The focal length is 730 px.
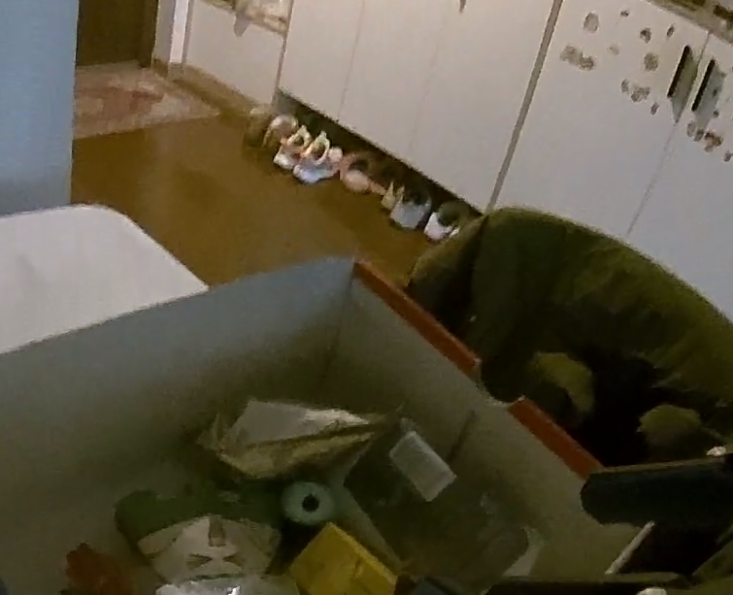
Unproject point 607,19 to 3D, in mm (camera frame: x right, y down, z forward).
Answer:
(615, -693, 1637)

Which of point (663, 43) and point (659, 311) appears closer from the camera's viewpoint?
point (659, 311)

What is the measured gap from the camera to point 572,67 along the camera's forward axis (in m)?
1.740

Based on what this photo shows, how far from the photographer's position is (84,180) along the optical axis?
6.766 feet

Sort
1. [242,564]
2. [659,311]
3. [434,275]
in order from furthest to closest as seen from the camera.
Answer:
[434,275], [659,311], [242,564]

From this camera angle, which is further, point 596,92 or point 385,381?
point 596,92

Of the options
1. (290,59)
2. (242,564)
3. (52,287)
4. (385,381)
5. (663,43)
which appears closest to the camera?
(242,564)

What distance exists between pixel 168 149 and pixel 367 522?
7.183 feet

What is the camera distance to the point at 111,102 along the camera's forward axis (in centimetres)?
253.3

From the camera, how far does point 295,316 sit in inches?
14.67

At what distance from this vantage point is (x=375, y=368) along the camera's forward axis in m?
0.389

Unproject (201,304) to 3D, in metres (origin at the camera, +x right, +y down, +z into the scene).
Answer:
(-0.074, 0.003, 0.322)

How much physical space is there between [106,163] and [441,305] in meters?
1.719

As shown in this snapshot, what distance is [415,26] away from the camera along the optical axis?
80.38 inches

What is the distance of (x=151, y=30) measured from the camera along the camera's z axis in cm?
283.6

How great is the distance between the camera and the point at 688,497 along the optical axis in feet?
0.633

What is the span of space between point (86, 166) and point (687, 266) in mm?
1743

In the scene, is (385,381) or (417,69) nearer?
(385,381)

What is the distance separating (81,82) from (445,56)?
1464mm

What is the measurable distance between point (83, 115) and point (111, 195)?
22.23 inches

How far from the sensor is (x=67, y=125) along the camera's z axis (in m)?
1.237

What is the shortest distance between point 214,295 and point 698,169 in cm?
155.0

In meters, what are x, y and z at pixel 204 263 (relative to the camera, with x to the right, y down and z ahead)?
(-0.416, -0.092, 1.848)
